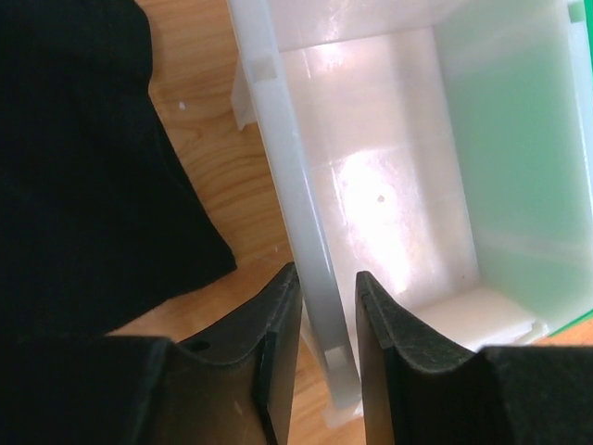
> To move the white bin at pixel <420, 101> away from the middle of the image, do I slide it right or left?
right
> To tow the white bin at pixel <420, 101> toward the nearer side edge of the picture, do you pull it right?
yes
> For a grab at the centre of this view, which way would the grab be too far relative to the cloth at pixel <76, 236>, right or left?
right
